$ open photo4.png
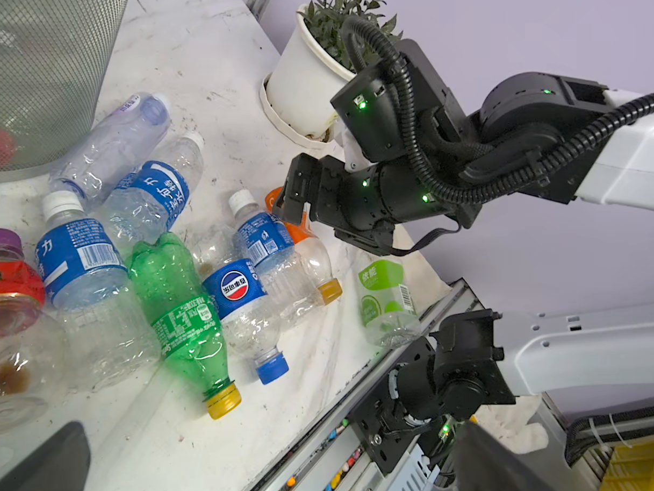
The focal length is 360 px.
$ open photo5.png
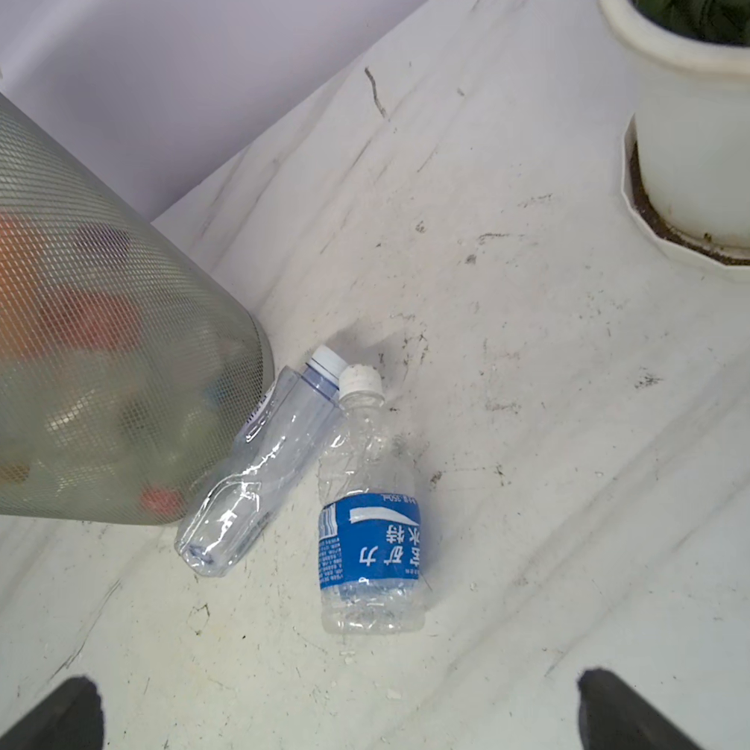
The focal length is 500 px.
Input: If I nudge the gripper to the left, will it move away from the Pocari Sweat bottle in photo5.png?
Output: yep
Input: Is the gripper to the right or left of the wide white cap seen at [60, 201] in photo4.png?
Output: right
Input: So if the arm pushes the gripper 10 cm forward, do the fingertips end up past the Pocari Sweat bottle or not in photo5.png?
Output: nope
